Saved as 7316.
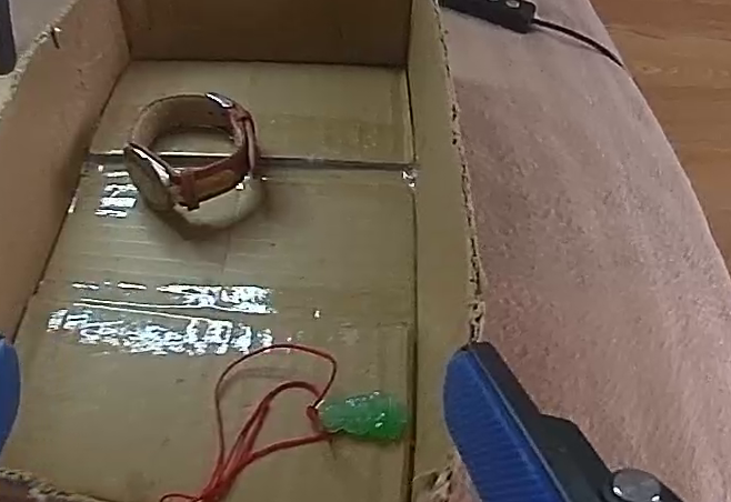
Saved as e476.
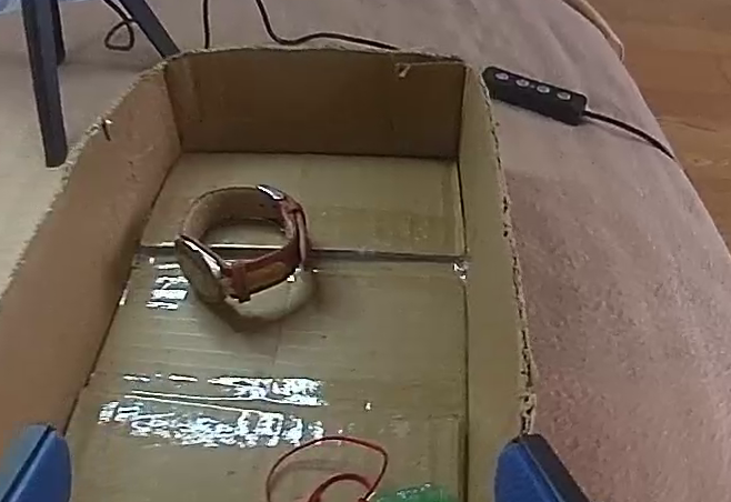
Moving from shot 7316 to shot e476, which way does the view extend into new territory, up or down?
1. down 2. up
2. up

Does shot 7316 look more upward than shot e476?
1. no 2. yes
1. no

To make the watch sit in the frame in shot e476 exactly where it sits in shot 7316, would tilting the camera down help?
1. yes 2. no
1. yes

